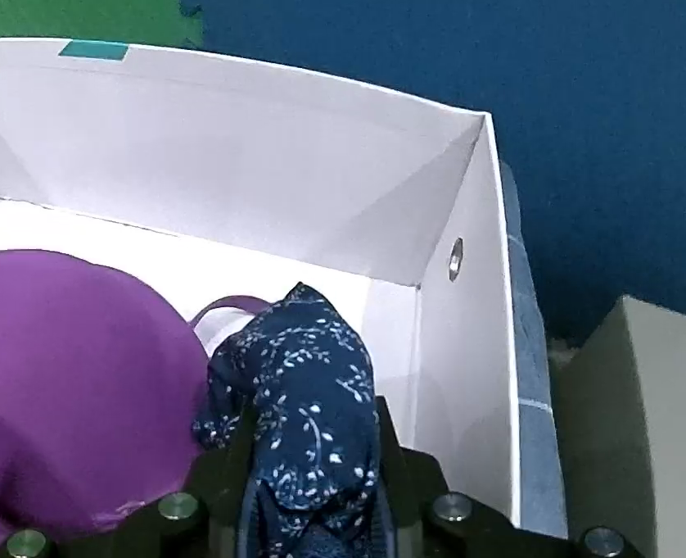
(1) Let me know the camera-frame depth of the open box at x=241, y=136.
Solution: roughly 22.3 cm
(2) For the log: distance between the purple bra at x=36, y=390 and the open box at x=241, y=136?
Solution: roughly 14.6 cm
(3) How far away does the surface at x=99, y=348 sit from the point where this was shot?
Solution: roughly 14.2 cm
